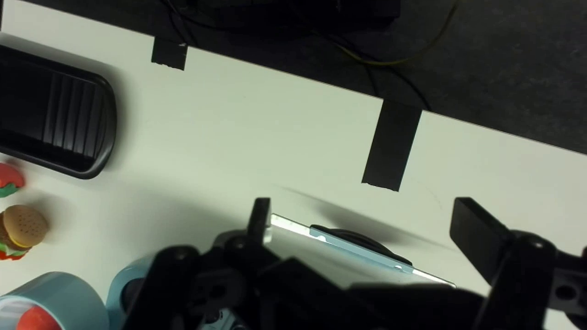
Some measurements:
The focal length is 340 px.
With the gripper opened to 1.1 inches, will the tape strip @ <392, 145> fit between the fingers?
No.
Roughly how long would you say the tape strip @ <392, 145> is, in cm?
11.2 centimeters.
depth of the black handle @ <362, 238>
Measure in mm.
460 millimeters.
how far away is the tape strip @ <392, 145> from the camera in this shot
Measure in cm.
43.7 centimeters.
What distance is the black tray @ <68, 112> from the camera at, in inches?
19.5 inches.
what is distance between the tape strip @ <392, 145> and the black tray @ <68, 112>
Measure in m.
0.467 meters.
